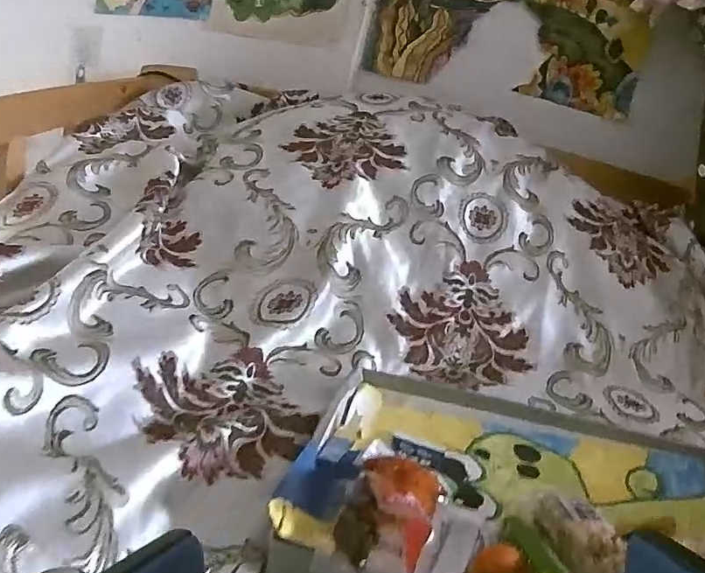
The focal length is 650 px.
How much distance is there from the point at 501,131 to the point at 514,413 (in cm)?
52.2

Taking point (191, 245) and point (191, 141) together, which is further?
point (191, 141)

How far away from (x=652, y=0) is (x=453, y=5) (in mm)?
369

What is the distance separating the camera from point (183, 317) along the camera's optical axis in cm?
59.4

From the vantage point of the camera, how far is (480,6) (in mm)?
1159

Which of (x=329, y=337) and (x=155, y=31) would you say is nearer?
(x=329, y=337)

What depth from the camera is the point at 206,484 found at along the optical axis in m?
0.421

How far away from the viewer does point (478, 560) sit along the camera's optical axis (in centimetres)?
37.0

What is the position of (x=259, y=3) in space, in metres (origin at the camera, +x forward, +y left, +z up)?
(1.180, 0.187, 0.550)

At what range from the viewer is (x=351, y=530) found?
0.373 m

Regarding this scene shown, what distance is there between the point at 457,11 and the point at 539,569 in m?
1.072

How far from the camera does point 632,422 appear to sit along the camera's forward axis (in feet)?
1.980

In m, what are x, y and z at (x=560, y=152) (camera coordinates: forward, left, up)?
(1.219, -0.397, 0.269)

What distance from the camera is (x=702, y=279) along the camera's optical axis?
862 millimetres

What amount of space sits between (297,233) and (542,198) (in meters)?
0.345

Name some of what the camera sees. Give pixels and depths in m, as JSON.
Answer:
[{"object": "bed", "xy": [198, 265], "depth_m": 0.694}]

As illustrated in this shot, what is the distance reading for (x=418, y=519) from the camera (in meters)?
0.382

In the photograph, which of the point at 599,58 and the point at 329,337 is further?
the point at 599,58
